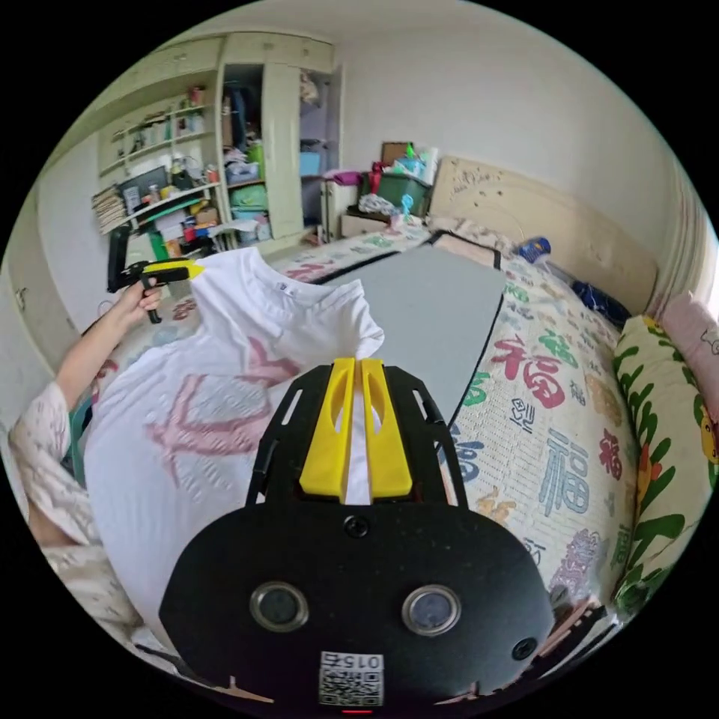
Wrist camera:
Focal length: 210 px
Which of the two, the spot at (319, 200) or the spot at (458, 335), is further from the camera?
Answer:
The spot at (319, 200) is deeper.
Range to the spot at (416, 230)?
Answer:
The camera is 155 cm from the spot at (416, 230).
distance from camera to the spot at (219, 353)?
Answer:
Roughly 46 cm from the viewpoint.
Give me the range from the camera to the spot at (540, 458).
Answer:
The spot at (540, 458) sits about 34 cm away.
